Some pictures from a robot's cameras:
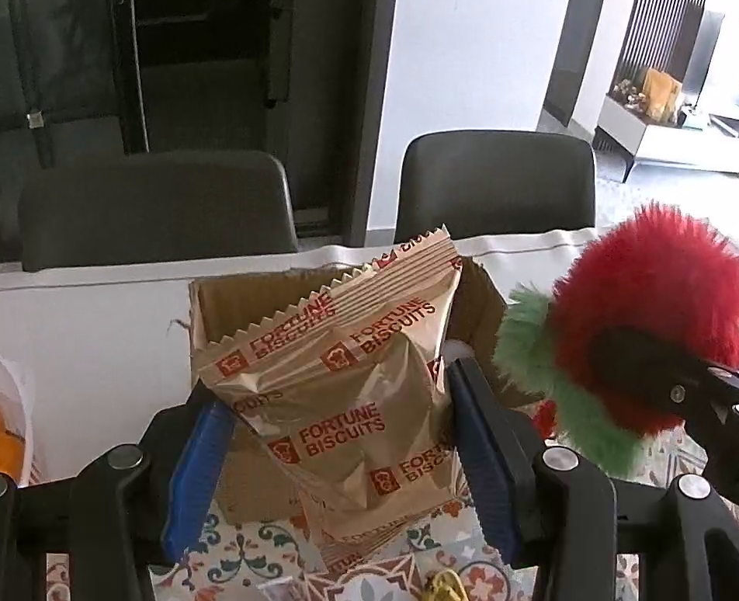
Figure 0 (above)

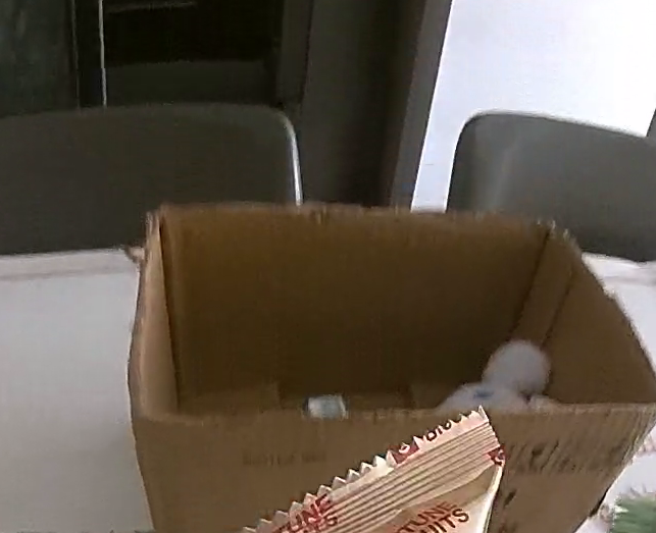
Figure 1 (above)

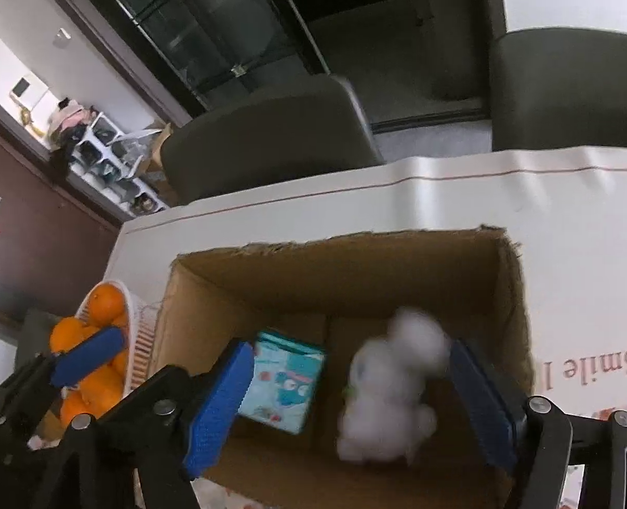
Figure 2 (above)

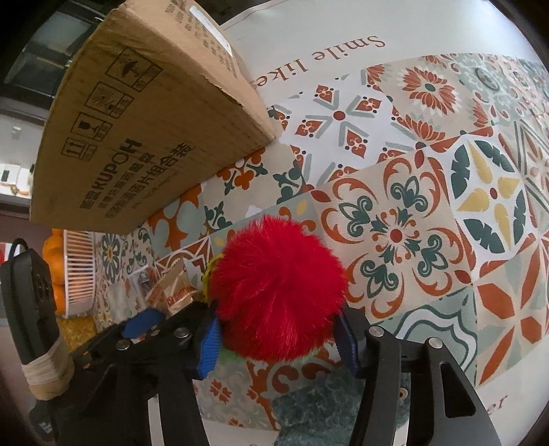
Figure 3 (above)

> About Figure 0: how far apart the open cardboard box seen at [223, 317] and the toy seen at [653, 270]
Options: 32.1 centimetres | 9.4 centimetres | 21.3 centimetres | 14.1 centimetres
32.1 centimetres
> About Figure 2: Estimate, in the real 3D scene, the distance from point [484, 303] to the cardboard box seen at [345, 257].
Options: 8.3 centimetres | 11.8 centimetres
11.8 centimetres
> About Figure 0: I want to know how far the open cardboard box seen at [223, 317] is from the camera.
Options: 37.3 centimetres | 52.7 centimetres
37.3 centimetres
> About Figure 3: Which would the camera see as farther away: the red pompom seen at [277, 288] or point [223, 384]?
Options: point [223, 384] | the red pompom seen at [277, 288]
point [223, 384]
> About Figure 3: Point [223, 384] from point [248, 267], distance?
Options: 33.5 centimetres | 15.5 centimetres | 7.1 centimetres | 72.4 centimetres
15.5 centimetres
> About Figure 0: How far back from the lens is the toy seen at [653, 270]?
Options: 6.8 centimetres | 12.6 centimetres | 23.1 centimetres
12.6 centimetres
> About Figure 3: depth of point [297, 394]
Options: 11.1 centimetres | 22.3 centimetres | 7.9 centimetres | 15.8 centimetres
11.1 centimetres
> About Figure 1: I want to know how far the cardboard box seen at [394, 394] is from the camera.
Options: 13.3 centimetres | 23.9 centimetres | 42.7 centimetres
42.7 centimetres
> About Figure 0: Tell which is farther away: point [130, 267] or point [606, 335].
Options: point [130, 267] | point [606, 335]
point [130, 267]
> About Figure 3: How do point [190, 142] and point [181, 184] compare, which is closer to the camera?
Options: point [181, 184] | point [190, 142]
point [190, 142]
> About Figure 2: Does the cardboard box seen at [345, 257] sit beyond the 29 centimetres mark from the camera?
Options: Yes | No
No
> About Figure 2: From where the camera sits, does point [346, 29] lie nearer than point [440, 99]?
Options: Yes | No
No
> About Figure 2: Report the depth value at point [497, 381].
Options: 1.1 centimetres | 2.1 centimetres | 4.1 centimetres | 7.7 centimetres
7.7 centimetres
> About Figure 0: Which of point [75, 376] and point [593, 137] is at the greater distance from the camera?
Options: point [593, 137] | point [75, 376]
point [593, 137]
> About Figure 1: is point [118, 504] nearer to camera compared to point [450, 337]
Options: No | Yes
Yes
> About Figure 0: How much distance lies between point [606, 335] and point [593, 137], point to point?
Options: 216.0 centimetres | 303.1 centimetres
303.1 centimetres
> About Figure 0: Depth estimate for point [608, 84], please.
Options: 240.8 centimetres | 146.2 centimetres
240.8 centimetres
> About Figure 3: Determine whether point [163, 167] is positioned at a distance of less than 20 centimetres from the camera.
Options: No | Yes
Yes
